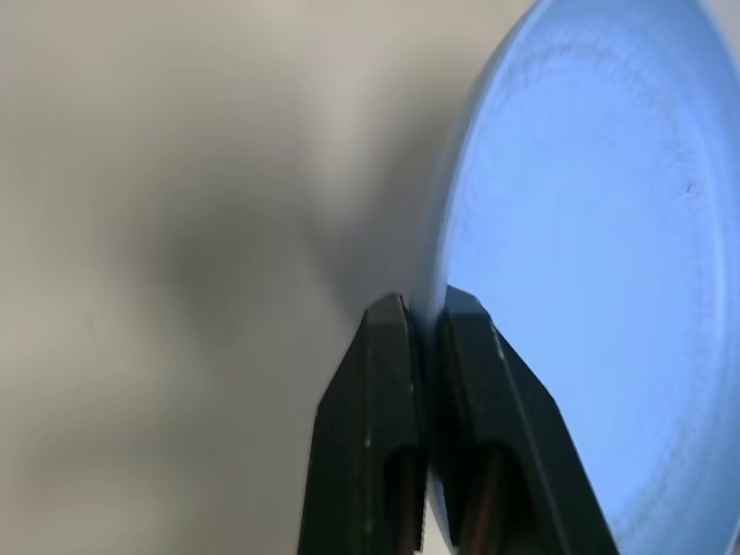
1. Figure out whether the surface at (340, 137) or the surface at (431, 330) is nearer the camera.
the surface at (431, 330)
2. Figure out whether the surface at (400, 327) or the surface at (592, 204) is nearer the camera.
the surface at (400, 327)
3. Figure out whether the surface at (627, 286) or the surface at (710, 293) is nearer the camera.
the surface at (627, 286)
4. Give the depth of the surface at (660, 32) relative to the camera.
148 millimeters
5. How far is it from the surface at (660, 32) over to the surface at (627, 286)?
84 millimeters
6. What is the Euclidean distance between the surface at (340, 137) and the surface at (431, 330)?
109 millimeters
